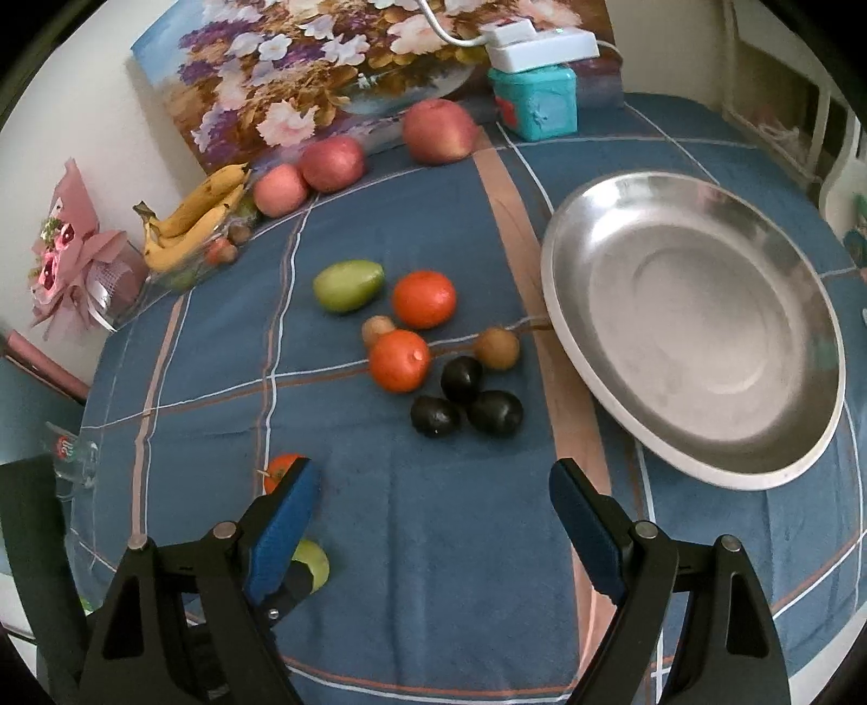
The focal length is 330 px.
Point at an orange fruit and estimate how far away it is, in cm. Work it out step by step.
Position in the image: (426, 297)
Edge pixels: (394, 310), (454, 287)
Size in the image = √((454 − 394)² + (310 − 287)²) = 64 px
Real size ≈ 4.0 cm
Distance = focal length × real size / size in the image = 330 × 4.0 / 64 = 20.6 cm
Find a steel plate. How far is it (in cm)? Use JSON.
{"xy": [697, 321], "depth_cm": 16.2}
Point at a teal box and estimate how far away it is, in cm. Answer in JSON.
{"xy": [537, 103], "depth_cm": 24.4}
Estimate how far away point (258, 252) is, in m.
0.337
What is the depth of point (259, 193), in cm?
32.6
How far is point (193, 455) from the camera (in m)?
0.238
